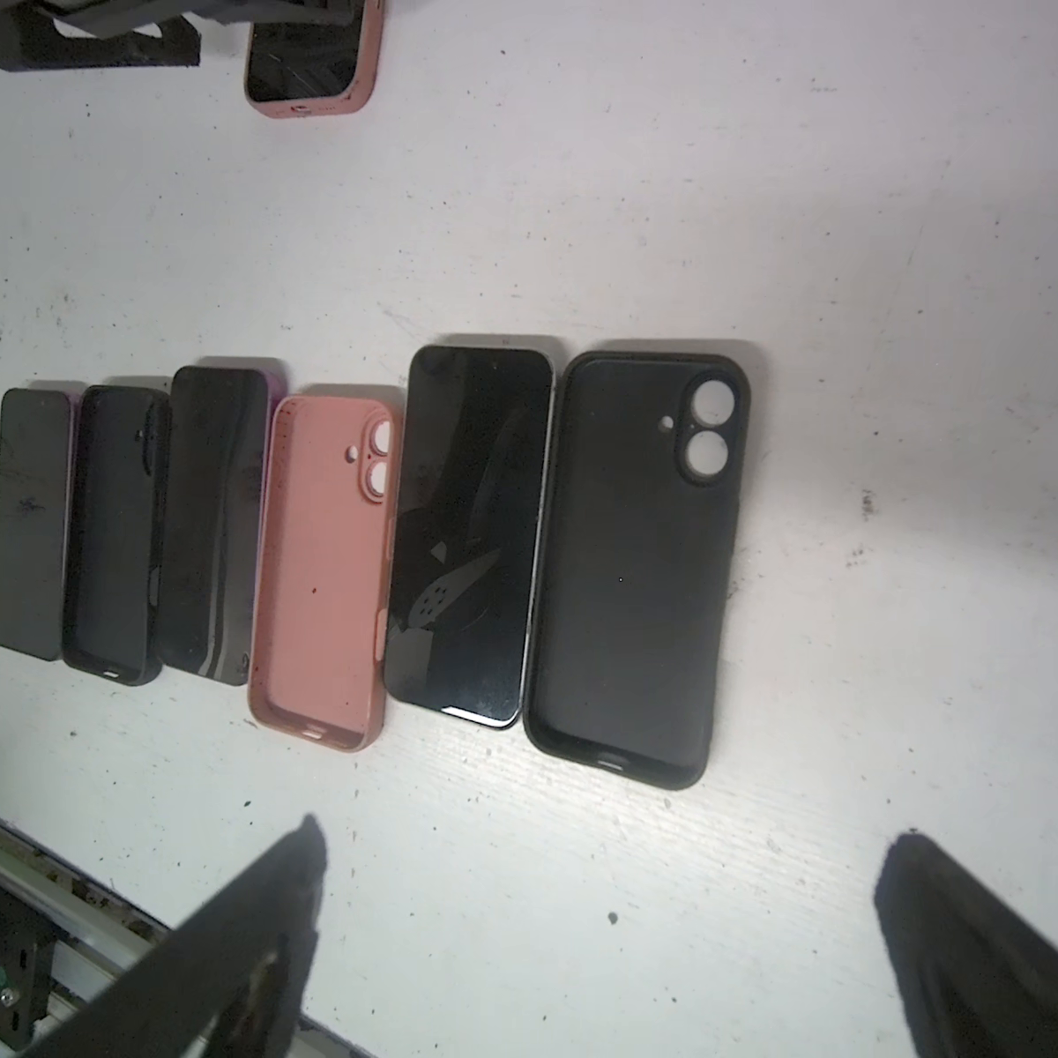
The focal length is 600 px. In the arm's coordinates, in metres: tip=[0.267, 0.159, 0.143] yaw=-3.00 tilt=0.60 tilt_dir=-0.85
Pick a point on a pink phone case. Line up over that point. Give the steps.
Pink phone case: at (318, 637)
Where the gripper would land: (718, 678)
Gap right in the image: about -0.189 m
Gap up in the image: about 0.006 m
Image right, in the arm's axes = (cos(yaw), sin(yaw)) = (cos(-3.00), sin(-3.00)) = (-0.990, -0.141)
Image up, in the arm's axes = (-sin(yaw), cos(yaw)) = (0.141, -0.990)
Move = gap right * image right + gap up * image up = -0.189 * (-0.990, -0.141) + 0.006 * (0.141, -0.990) = (0.188, 0.021) m
New position = tip + move = (0.267, 0.159) + (0.188, 0.021) = (0.455, 0.180) m
Length of the move = sqrt(0.188^2 + 0.021^2) = 0.189 m
Lined up to begin with (within 0.02 m)? 0.189 >= 0.02, so no
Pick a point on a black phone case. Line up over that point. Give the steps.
Black phone case: at (124, 413)
Where the gripper would land: (718, 678)
Gap right in the image: about -0.321 m
Gap up in the image: about 0.114 m
Image right, in the arm's axes = (cos(yaw), sin(yaw)) = (cos(-3.00), sin(-3.00)) = (-0.990, -0.141)
Image up, in the arm's axes = (-sin(yaw), cos(yaw)) = (0.141, -0.990)
Move = gap right * image right + gap up * image up = -0.321 * (-0.990, -0.141) + 0.114 * (0.141, -0.990) = (0.334, -0.068) m
New position = tip + move = (0.267, 0.159) + (0.334, -0.068) = (0.601, 0.091) m
Length of the move = sqrt(0.334^2 + (-0.068)^2) = 0.341 m
Lined up to begin with (within 0.02 m)? 0.341 >= 0.02, so no
